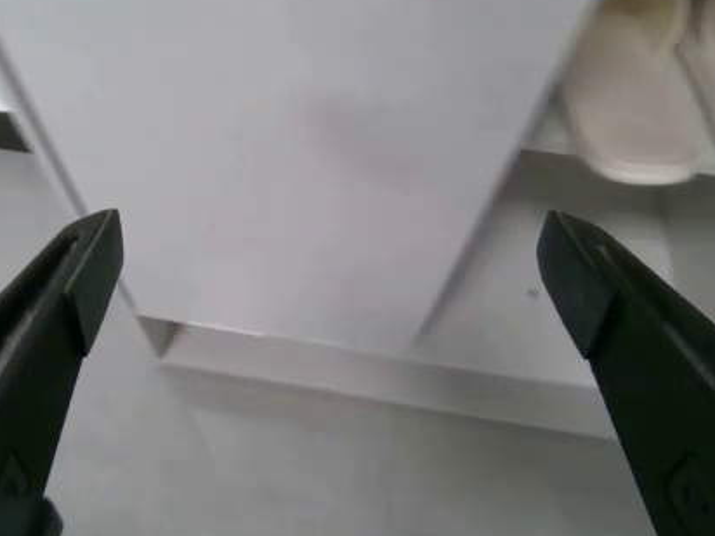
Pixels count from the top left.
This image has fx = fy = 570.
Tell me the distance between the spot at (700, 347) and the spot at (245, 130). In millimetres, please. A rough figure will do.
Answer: 250
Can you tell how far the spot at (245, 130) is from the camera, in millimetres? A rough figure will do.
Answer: 298
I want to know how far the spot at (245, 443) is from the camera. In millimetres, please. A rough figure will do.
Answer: 629
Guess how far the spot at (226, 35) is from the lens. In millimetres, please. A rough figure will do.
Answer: 246
